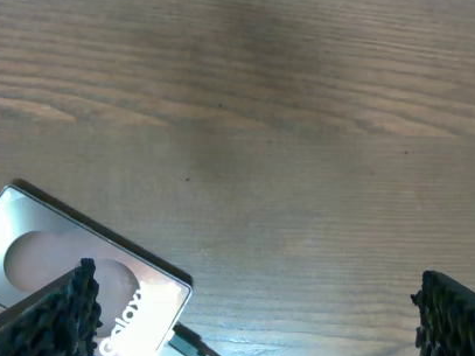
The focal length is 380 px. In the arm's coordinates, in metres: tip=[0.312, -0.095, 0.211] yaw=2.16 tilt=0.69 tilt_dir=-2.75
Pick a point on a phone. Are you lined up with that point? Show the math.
Phone: at (33, 238)
Going straight down, the gripper lands at: (223, 259)
Offset right in the image ≈ -0.141 m
Offset up in the image ≈ 0.014 m
Image right, in the arm's axes = (cos(yaw), sin(yaw)) = (cos(2.16), sin(2.16)) = (-0.556, 0.831)
Image up, in the arm's axes = (-sin(yaw), cos(yaw)) = (-0.831, -0.556)
Move = offset right × image right + offset up × image up = -0.141 × (-0.556, 0.831) + 0.014 × (-0.831, -0.556) = (0.067, -0.125) m
Target = tip + move = (0.312, -0.095) + (0.067, -0.125) = (0.379, -0.220) m
Length of the move = √(0.067² + (-0.125)²) = 0.142 m
Lined up (within 0.02 m)? 0.142 ≥ 0.02, so no
